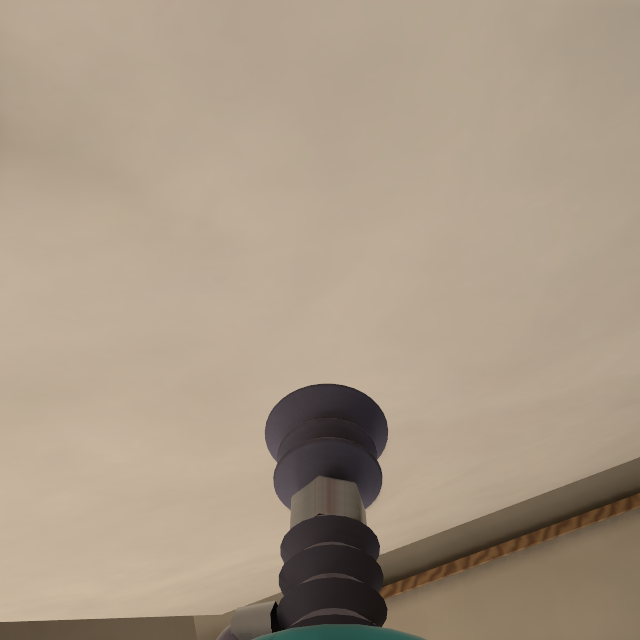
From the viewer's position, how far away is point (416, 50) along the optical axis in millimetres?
290

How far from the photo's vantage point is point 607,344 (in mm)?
715

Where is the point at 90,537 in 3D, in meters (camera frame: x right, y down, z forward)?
(-0.291, 0.275, 0.767)

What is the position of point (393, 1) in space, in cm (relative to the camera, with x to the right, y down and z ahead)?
(3.2, -13.9, 26.5)

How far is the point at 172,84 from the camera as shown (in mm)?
268

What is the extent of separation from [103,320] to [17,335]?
0.172 ft

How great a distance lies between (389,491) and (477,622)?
1021 mm

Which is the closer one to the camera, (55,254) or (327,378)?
(55,254)

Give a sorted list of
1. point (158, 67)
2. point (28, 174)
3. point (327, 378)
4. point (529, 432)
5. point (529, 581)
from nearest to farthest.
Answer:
point (158, 67), point (28, 174), point (327, 378), point (529, 432), point (529, 581)

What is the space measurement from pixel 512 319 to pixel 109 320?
1.213ft

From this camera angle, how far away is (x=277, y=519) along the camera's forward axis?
0.960m

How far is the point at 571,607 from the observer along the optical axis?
170.6 cm

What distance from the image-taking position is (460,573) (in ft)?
6.033

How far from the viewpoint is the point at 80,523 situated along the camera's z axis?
0.712m

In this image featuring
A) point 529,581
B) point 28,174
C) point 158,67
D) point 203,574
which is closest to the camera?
point 158,67

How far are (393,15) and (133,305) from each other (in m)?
0.234

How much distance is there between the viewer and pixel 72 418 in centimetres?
49.5

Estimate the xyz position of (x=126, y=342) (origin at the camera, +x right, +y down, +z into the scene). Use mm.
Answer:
(-136, 16, 426)

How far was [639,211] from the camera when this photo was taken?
0.477 metres

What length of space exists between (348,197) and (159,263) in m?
0.121

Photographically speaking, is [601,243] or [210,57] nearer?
[210,57]

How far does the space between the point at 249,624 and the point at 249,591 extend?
1514mm

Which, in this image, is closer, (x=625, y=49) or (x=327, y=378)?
(x=625, y=49)
